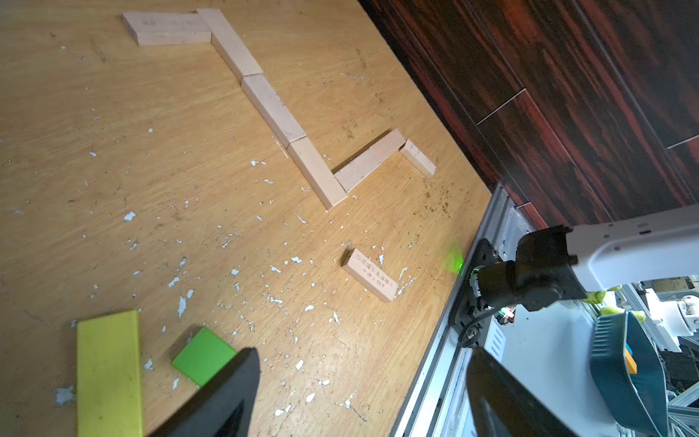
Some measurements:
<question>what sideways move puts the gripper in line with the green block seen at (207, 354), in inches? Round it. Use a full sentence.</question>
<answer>Measured sideways from the fingers, the position of the green block seen at (207, 354) is 5 in to the left.</answer>
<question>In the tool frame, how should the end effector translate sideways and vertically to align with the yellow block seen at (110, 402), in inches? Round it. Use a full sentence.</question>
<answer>In gripper coordinates, pointing the fingers straight at the yellow block seen at (110, 402) calls for a shift of 6 in to the left and 3 in down.</answer>
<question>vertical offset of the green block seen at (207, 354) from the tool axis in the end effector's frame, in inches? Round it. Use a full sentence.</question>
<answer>The gripper's vertical error to the green block seen at (207, 354), expressed in its own frame, is 3 in down.</answer>
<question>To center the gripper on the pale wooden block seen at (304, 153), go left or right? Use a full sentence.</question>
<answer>Compared with the jaws, the pale wooden block seen at (304, 153) is off to the left.</answer>
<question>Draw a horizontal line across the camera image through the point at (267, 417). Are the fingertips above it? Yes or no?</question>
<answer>Yes.</answer>
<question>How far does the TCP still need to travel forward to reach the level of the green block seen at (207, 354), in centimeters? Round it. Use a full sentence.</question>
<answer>The remaining forward travel before the fingers are even with the green block seen at (207, 354) is 6 cm.</answer>
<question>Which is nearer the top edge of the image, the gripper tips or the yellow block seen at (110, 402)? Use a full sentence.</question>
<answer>The gripper tips are closer to the top edge than the yellow block seen at (110, 402).</answer>
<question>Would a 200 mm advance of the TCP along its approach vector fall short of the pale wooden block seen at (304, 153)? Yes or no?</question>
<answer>yes</answer>
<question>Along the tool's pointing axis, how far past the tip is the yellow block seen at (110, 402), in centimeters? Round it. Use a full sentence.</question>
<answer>In the gripper's forward direction, the gap from the tips to the yellow block seen at (110, 402) measures 3 cm.</answer>
